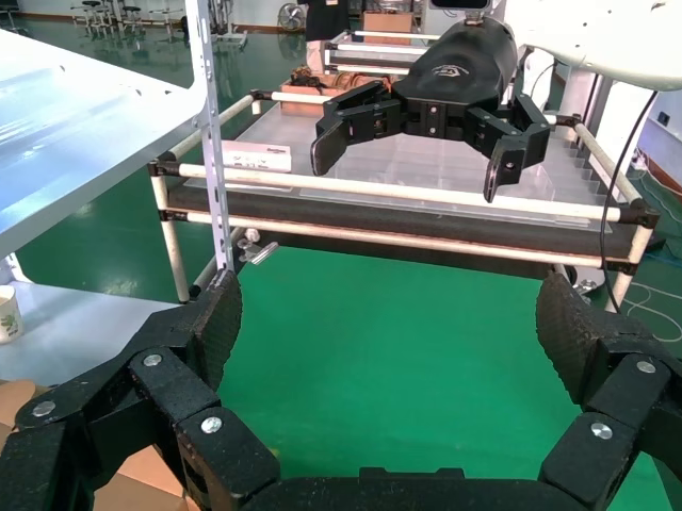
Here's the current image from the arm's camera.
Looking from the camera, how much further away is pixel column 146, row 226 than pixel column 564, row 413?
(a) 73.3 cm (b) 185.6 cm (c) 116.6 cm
(b)
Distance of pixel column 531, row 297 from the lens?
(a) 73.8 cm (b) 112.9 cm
(a)
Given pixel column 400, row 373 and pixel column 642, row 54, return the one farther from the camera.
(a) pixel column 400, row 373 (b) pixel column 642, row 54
(a)
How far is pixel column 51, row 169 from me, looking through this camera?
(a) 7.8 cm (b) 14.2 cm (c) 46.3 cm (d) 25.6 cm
(c)
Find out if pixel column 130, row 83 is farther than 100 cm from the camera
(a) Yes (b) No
(b)
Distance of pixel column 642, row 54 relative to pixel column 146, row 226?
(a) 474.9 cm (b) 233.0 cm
(b)
